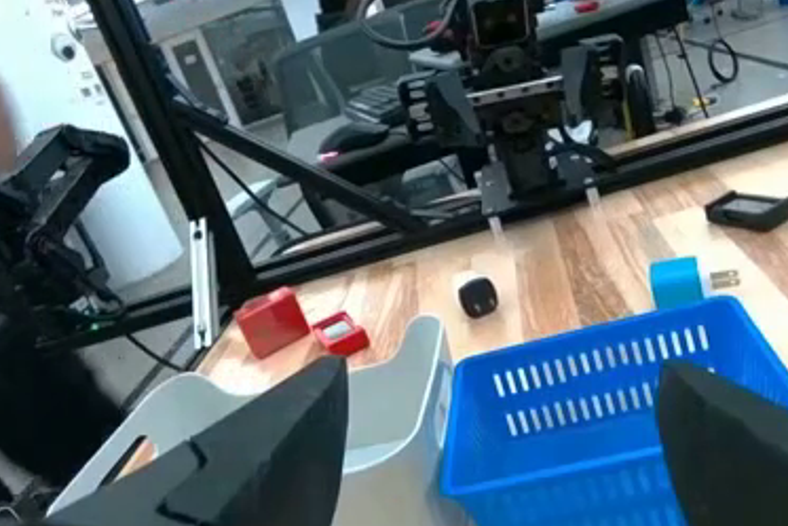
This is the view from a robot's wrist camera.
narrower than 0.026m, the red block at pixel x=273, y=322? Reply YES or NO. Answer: NO
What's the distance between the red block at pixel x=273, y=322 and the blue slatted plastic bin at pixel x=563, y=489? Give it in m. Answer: It comes to 0.405m.
